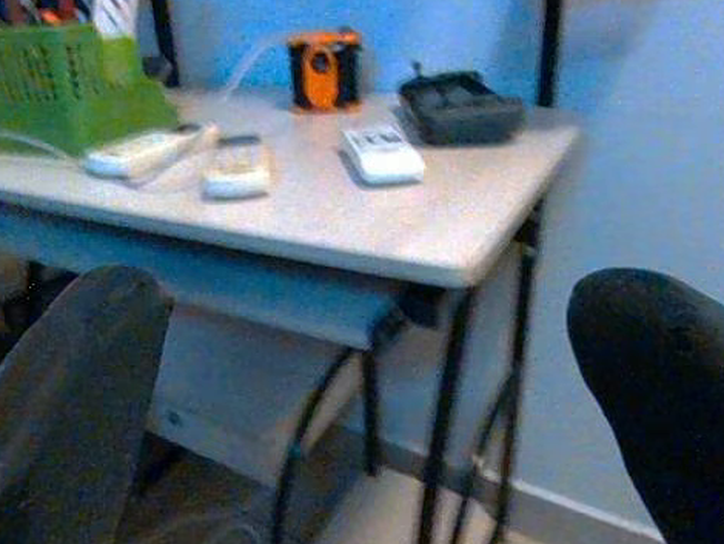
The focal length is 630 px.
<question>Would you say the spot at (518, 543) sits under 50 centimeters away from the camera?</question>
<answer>nope</answer>
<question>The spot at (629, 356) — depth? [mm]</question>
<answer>Roughly 88 millimeters.</answer>
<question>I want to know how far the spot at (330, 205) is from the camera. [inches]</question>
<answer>17.5 inches.</answer>
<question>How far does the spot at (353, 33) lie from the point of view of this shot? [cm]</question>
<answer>Around 67.9 centimeters.</answer>
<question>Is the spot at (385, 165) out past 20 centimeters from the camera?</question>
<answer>yep</answer>
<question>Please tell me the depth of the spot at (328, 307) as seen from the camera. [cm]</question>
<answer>The spot at (328, 307) sits about 45.5 centimeters away.</answer>
